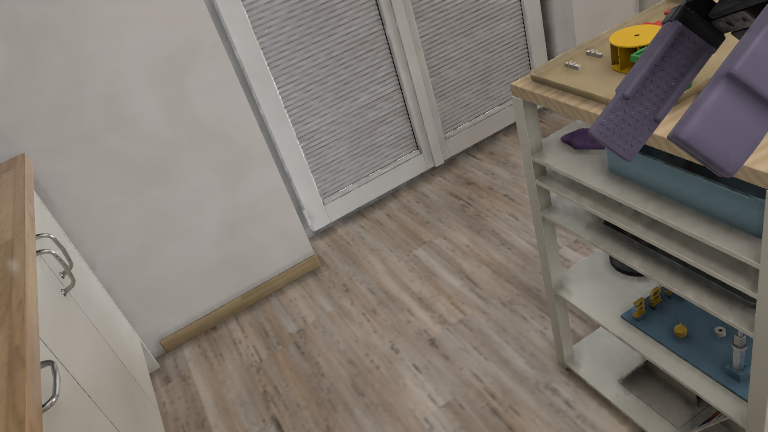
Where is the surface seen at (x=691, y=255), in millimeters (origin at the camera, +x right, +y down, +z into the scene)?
(540, 69, 1077)

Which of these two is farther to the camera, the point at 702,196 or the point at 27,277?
the point at 27,277

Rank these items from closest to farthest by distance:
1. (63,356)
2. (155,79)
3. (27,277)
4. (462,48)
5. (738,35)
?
1. (738,35)
2. (27,277)
3. (63,356)
4. (155,79)
5. (462,48)

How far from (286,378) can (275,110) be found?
0.99m

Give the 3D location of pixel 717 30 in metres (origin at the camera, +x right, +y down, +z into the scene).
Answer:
(0.182, -0.101, 0.335)

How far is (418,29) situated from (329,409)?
1.53 m

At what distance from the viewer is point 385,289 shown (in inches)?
89.28

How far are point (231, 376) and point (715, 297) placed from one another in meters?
1.57

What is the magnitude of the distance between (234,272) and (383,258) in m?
0.58

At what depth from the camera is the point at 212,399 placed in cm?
205.7

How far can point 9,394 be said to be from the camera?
896mm

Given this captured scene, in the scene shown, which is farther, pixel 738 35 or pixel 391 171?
pixel 391 171

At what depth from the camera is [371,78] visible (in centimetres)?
249.4

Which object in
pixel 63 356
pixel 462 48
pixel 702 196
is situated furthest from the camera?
pixel 462 48

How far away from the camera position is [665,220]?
1076 millimetres

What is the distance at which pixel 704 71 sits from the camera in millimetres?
1104

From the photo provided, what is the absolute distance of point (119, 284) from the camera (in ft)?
7.00

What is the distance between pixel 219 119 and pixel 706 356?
1.59 metres

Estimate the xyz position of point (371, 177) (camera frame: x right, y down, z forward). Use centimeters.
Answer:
(-5.4, -16.7, 266.2)

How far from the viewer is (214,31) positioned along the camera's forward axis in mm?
1953

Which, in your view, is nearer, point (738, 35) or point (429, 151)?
point (738, 35)

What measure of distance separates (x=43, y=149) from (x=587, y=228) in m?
1.58

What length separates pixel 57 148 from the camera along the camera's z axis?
1.87m
